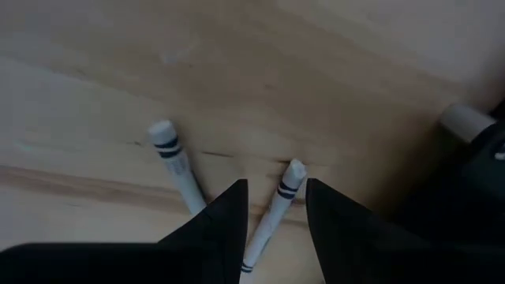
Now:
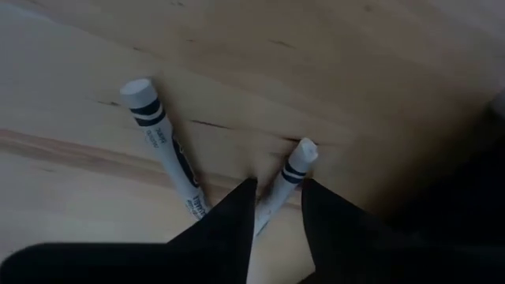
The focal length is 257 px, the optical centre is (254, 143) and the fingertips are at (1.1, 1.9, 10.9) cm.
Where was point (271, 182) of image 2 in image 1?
[270, 201]
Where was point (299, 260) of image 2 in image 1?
[305, 275]
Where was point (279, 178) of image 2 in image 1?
[276, 196]
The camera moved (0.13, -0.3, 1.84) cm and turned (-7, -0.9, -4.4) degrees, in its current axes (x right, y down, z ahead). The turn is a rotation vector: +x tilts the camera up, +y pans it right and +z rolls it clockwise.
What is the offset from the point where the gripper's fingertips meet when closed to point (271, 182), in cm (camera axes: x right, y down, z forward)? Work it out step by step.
Match in image 1: (270, 201)
Lens distortion: small
Corrected for the turn = (270, 201) rotated by (7, 0.9, 4.4) degrees = (270, 170)
Disparity in y = 170 − 182 = -12 px
Pixels from centre = 170 − 143 = 27 px
Depth = (focal length × move down − pixels from centre × move ahead) / disparity = (257 × (-0.3) − 27 × 1.84) / (-12) = (-77.1 − 49.68) / (-12) = -126.78 / (-12) = 10.6 cm
Right of the camera = (x − centre x) × depth / focal length = (271 − 254) × 10.6 / 257 = 0.7 cm
Down from the camera = (y − centre y) × depth / focal length = (182 − 143) × 10.6 / 257 = 1.6 cm
Offset = (right, down, depth) − fingertips = (0.7, 1.6, 10.6) − (1.1, 1.9, 10.9) = (-0.4, -0.3, -0.3) cm
Between the fingers? yes
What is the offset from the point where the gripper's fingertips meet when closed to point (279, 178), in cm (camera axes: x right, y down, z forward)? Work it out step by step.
Match in image 1: (276, 196)
Lens distortion: small
Corrected for the turn = (276, 196) rotated by (7, 0.9, 4.4) degrees = (277, 166)
Disparity in y = 166 − 178 = -12 px
Pixels from centre = 166 − 143 = 23 px
Depth = (focal length × move down − pixels from centre × move ahead) / disparity = (257 × (-0.3) − 23 × 1.84) / (-12) = (-77.1 − 42.32) / (-12) = -119.42 / (-12) = 10.0 cm
Right of the camera = (x − centre x) × depth / focal length = (279 − 254) × 10.0 / 257 = 1.0 cm
Down from the camera = (y − centre y) × depth / focal length = (178 − 143) × 10.0 / 257 = 1.4 cm
Offset = (right, down, depth) − fingertips = (1.0, 1.4, 10.0) − (1.1, 1.9, 10.9) = (-0.1, -0.5, -0.9) cm
Between the fingers? yes
